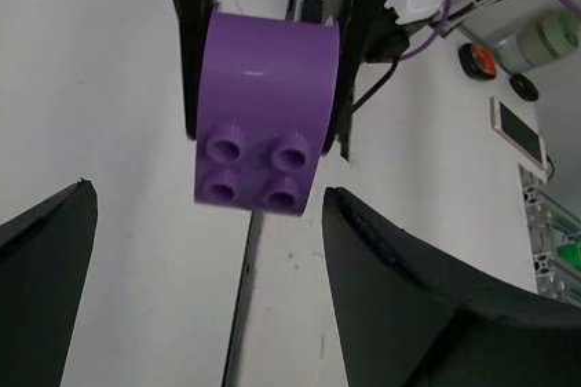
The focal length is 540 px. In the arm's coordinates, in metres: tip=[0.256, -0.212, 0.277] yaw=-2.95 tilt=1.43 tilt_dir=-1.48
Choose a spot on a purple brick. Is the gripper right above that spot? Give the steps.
Purple brick: at (267, 79)
Where the gripper would land: (206, 195)
Gap right in the picture ≈ -0.008 m, after correcting for the viewing angle (in raw pixels, the point is right of the landing spot)
Gap up in the picture ≈ 0.014 m
Picture right, in the arm's axes = (cos(yaw), sin(yaw)) = (cos(-2.95), sin(-2.95)) = (-0.982, -0.190)
Picture up, in the arm's axes = (-sin(yaw), cos(yaw)) = (0.190, -0.982)
Move = gap right * picture right + gap up * picture up = -0.008 * (-0.982, -0.190) + 0.014 * (0.190, -0.982) = (0.011, -0.012) m
New position = tip + move = (0.256, -0.212) + (0.011, -0.012) = (0.267, -0.224) m
Distance to move = sqrt(0.011^2 + (-0.012)^2) = 0.016 m
Lined up (within 0.02 m)? 0.016 < 0.02, so yes
